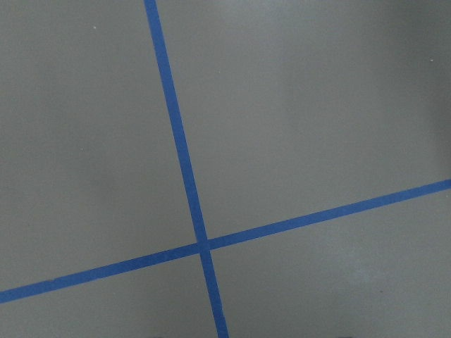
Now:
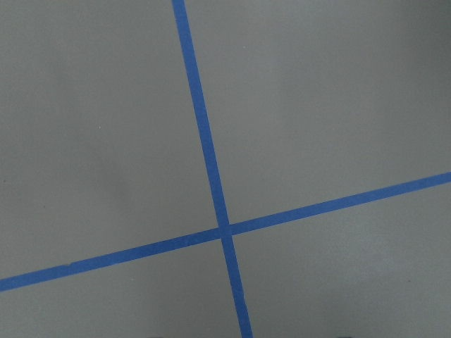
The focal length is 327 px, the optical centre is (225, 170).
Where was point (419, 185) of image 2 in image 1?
[389, 200]
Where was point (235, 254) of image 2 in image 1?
[213, 268]
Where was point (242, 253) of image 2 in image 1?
[220, 267]
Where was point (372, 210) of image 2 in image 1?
[344, 225]
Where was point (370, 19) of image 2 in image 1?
[340, 43]
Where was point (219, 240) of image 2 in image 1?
[198, 255]
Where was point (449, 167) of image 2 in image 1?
[418, 182]
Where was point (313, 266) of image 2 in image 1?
[288, 278]
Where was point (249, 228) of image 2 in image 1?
[226, 243]
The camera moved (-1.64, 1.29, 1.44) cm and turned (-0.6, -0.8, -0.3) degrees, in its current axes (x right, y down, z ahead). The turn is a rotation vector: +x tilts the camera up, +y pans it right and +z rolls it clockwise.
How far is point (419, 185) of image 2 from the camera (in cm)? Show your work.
Match in image 1: (389, 200)
Lens distortion: small
Corrected for the turn = (389, 200) rotated by (0.6, 0.8, 0.3) degrees = (394, 198)
Parallax in x = 394 - 419 = -25 px
Pixels from centre = 394 - 225 = 169 px
Depth = (focal length · move right - pixels from centre · move ahead) / parallax = (327 · (-1.64) - 169 · 1.44) / (-25) = (-536.28 - 243.36) / (-25) = -779.64 / (-25) = 31.2 cm
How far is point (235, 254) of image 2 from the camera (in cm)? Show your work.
Match in image 1: (213, 268)
Lens distortion: small
Corrected for the turn = (213, 268) rotated by (0.6, 0.8, 0.3) degrees = (217, 264)
Parallax in x = 217 - 235 = -18 px
Pixels from centre = 217 - 225 = -8 px
Depth = (focal length · move right - pixels from centre · move ahead) / parallax = (327 · (-1.64) - (-8) · 1.44) / (-18) = (-536.28 - (-11.52)) / (-18) = -524.76 / (-18) = 29.2 cm
